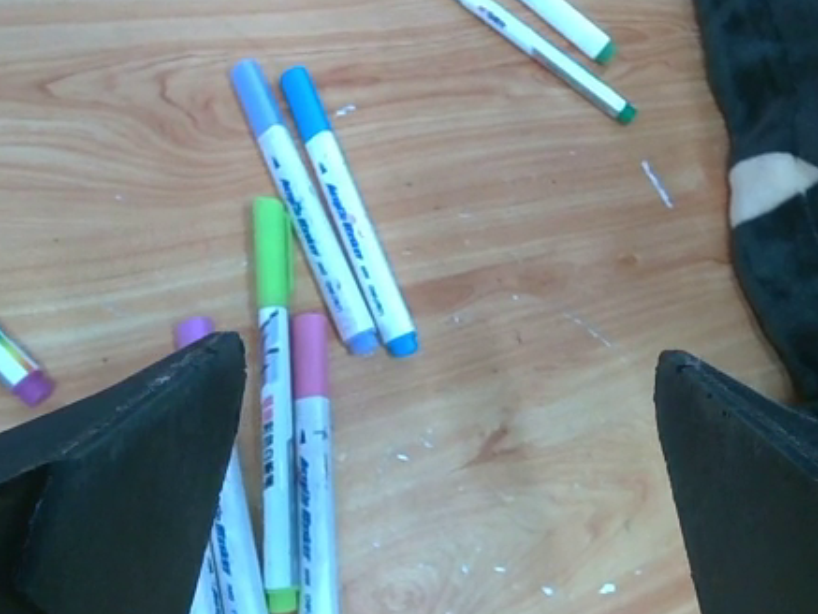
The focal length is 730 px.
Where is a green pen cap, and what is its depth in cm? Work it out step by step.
Pixel: (272, 221)
Opposite edges: (270, 198), (276, 305)
Span in pixels = sqrt((276 - 270)**2 + (305 - 198)**2) = 107 px
True span ~ 4.0 cm
Distance = focal length * true span / span in pixels = 730 * 4.0 / 107 = 27.3 cm
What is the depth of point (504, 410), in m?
0.289
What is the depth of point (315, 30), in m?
0.312
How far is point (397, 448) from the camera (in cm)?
26.8
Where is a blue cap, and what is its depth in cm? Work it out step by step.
Pixel: (300, 94)
Opposite edges: (291, 70), (316, 133)
Span in pixels = sqrt((316 - 291)**2 + (133 - 70)**2) = 68 px
True span ~ 2.8 cm
Distance = focal length * true span / span in pixels = 730 * 2.8 / 68 = 30.1 cm
